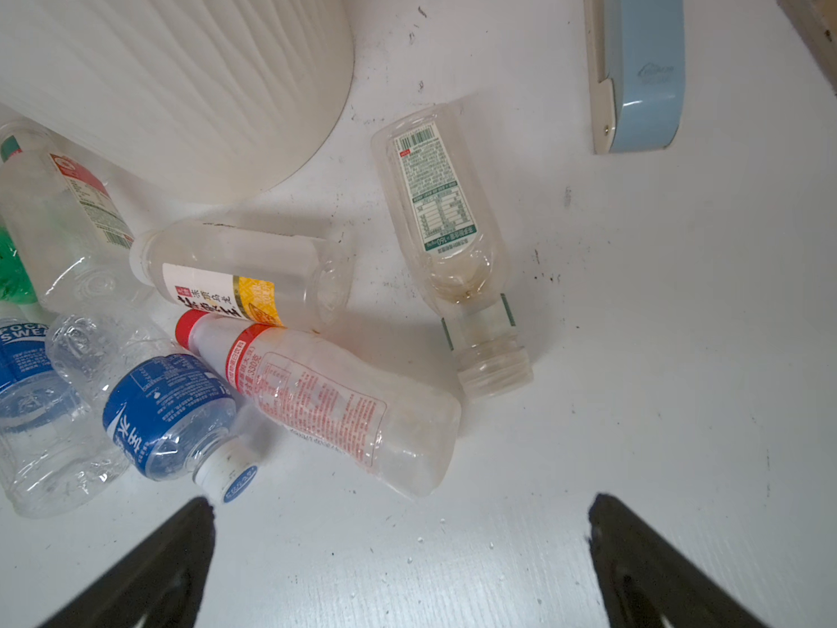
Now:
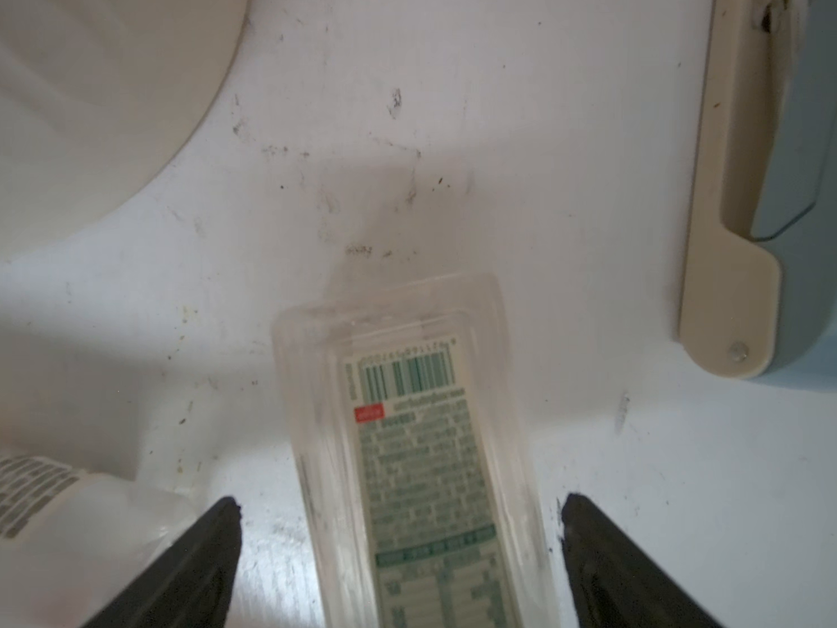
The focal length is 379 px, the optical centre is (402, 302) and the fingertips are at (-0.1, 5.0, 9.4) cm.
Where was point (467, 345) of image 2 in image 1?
[438, 124]
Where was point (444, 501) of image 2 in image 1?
[435, 175]
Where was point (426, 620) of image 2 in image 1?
[433, 217]
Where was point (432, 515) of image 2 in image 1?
[431, 181]
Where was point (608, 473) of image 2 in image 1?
[564, 231]
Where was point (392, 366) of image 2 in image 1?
[411, 136]
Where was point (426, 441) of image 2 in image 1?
[426, 157]
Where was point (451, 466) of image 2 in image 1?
[436, 163]
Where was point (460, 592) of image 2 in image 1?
[445, 205]
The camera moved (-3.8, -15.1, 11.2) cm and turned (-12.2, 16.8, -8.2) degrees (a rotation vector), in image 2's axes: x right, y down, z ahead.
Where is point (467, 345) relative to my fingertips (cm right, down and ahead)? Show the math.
Same point in image 1: (438, 124)
Lens distortion: small, but non-square pixels can throw off triangulation
Depth by eye ≈ 8.3 cm
Right of the camera = (x - centre x) × depth / focal length = (467 - 402) × 8.3 / 379 = 1.4 cm
Down from the camera = (y - centre y) × depth / focal length = (345 - 302) × 8.3 / 379 = 0.9 cm
Offset = (right, down, depth) - fingertips = (1.4, 0.9, 8.3) - (-0.1, 5.0, 9.4) = (1.5, -4.1, -1.1) cm
Is that point where the fingertips would close? no
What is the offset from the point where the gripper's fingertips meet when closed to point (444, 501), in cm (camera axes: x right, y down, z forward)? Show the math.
Same point in image 1: (435, 175)
Lens distortion: small
With the camera's turn undone = (435, 175) rotated by (12.2, -16.8, 8.2) degrees = (347, 73)
Parallax in y = 73 - 501 = -428 px
Pixels from centre = 73 - 302 = -229 px
Depth = (focal length × move down - pixels from centre × move ahead) / parallax = (379 × (-15.1) - (-229) × 11.2) / (-428) = (-5722.9 - (-2564.8)) / (-428) = -3158.1 / (-428) = 7.4 cm
Right of the camera ≈ 0.8 cm
Down from the camera ≈ 3.6 cm
Offset = (right, down, depth) - fingertips = (0.8, 3.6, 7.4) - (-0.1, 5.0, 9.4) = (0.9, -1.4, -2.0) cm
Is that point where the fingertips would close? no
